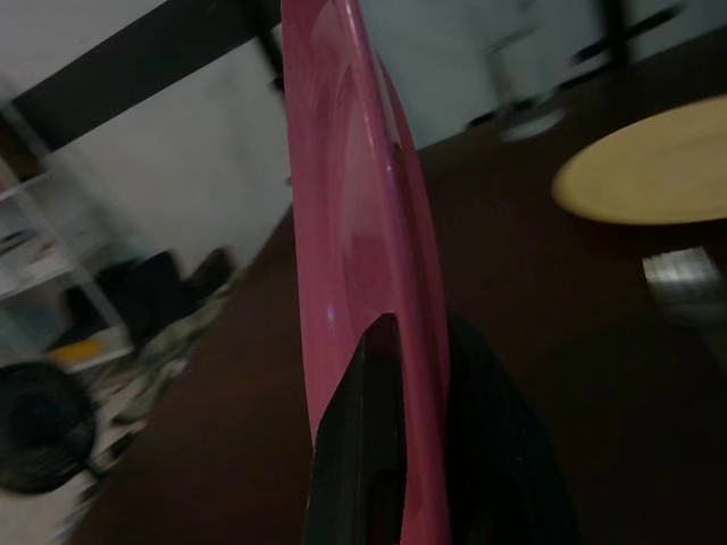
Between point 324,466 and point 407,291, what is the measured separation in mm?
28

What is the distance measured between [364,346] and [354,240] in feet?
0.274

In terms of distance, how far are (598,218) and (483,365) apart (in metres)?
0.312

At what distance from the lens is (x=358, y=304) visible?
171 mm

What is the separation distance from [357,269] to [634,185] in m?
0.296

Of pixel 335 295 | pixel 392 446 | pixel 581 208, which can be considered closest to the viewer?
pixel 392 446

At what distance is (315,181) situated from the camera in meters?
0.181

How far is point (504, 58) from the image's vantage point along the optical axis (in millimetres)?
541

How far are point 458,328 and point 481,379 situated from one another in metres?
0.014

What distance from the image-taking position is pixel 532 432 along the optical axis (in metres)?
0.068

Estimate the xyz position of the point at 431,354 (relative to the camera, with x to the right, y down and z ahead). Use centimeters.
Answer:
(1.0, 1.4, 7.2)

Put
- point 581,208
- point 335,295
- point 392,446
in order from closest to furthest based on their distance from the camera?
point 392,446
point 335,295
point 581,208

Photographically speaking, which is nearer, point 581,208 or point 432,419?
point 432,419

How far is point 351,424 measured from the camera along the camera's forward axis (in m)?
0.068

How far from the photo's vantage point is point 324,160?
0.171m

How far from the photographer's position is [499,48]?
538 millimetres

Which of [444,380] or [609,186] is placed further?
[609,186]

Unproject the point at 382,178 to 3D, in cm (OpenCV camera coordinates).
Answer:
(0.3, -1.4, 7.1)

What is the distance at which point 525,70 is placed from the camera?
1.785 feet

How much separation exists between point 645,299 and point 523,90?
37.8 centimetres

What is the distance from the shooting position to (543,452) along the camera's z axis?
0.066 m

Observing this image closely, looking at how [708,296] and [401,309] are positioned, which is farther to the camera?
[708,296]

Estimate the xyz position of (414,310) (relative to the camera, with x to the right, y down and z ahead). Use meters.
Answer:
(0.007, 0.007, 0.070)
